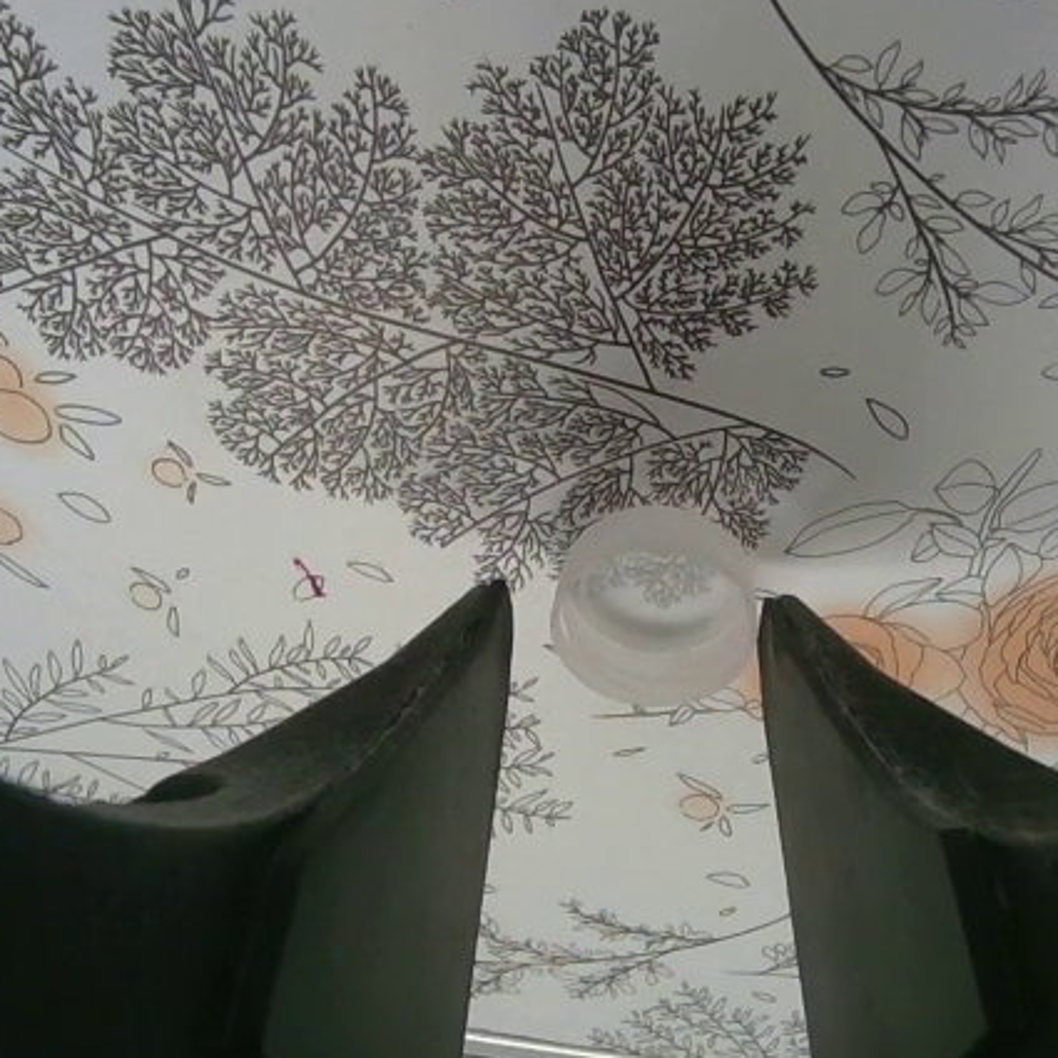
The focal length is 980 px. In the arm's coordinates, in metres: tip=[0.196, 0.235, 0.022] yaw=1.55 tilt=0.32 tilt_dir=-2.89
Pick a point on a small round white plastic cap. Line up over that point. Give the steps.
Small round white plastic cap: pixel (653, 611)
Spot straight below the gripper: (639, 574)
Error right in the picture ≈ 0.002 m
Error up in the picture ≈ -0.006 m
Picture right, in the arm's axes = (cos(yaw), sin(yaw)) = (cos(1.55), sin(1.55)) = (0.021, 1.000)
Picture up, in the arm's axes = (-sin(yaw), cos(yaw)) = (-1.000, 0.021)
Move = error right × picture right + error up × picture up = 0.002 × (0.021, 1.000) + (-0.006) × (-1.000, 0.021) = (0.006, 0.002) m
New position = tip + move = (0.196, 0.235) + (0.006, 0.002) = (0.202, 0.237) m
Distance to move = √(0.006² + 0.002²) = 0.006 m
Lined up already (within 0.02 m)? 0.006 < 0.02, so yes
